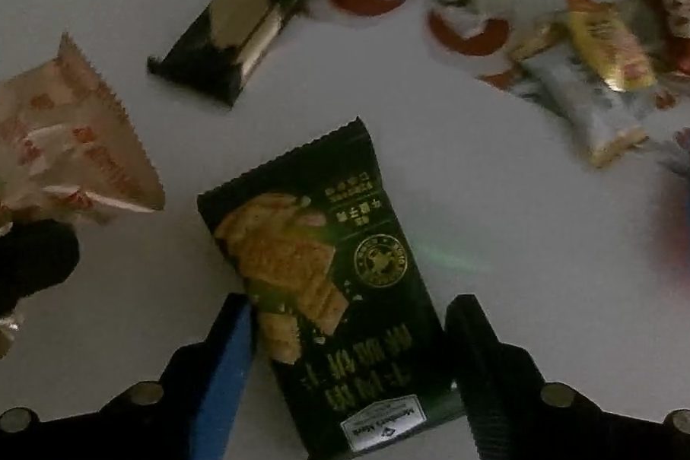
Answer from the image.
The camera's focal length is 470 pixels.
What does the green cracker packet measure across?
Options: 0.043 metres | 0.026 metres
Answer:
0.043 metres
